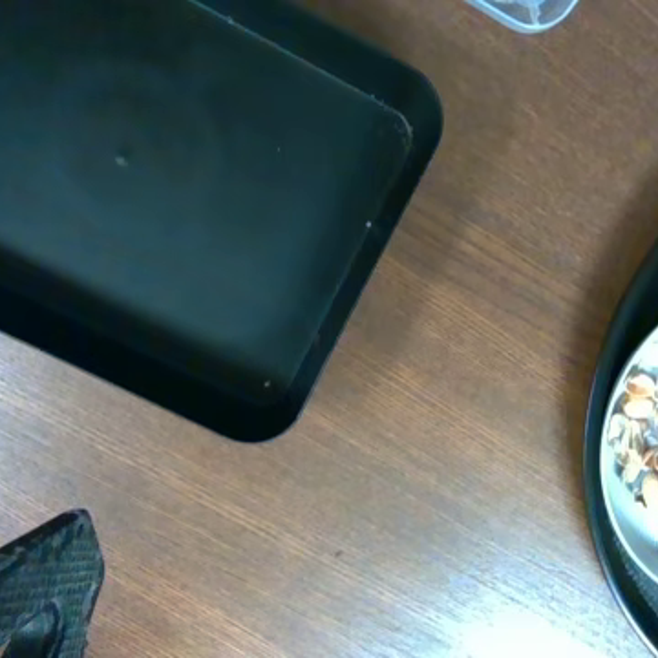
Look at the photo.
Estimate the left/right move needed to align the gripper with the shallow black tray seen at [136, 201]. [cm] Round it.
13 centimeters to the left.

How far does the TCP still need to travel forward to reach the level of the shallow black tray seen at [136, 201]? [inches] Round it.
9 inches.

